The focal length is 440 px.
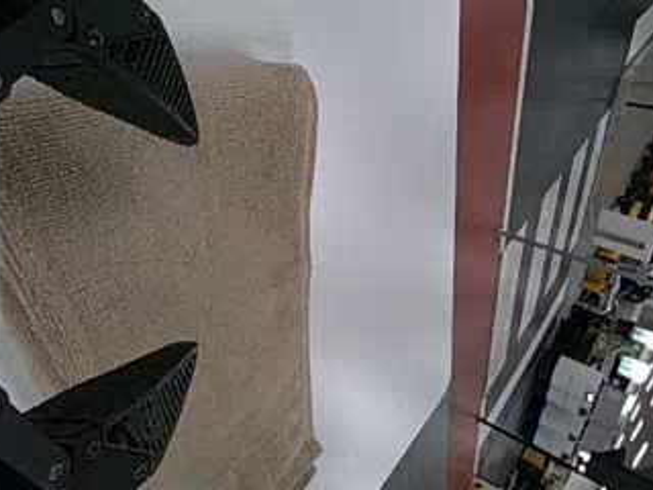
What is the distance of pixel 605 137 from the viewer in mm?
5347

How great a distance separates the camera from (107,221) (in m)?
0.240

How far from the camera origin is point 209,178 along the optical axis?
0.912 feet

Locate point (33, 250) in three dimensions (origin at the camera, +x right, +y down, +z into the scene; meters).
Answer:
(-0.136, 0.002, 0.219)

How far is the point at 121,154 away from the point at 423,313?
0.466 m

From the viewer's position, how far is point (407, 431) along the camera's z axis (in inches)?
28.53

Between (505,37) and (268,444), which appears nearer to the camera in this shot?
(268,444)

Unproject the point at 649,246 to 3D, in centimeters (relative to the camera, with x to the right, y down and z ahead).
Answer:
(472.7, 1.5, 600.4)

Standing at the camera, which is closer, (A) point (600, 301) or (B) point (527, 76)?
(B) point (527, 76)

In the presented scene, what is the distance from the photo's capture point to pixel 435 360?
715mm

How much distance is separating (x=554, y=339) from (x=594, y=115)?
443.2cm

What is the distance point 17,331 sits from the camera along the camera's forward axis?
227mm

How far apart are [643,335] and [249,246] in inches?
380.77

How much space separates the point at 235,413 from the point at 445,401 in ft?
12.139

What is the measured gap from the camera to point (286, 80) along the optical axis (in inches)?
11.52

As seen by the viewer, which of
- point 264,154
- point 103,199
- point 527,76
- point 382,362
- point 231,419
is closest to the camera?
point 103,199

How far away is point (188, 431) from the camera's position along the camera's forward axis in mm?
337

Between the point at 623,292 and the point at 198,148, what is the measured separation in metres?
9.622

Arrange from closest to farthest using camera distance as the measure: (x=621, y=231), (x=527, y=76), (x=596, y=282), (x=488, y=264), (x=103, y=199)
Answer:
(x=103, y=199), (x=527, y=76), (x=488, y=264), (x=621, y=231), (x=596, y=282)

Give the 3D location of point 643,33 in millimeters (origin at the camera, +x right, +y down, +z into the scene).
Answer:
(4172, -2787, 5382)

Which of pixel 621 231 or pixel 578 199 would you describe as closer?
pixel 578 199

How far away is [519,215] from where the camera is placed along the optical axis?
3.555 meters

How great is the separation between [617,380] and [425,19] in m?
9.526
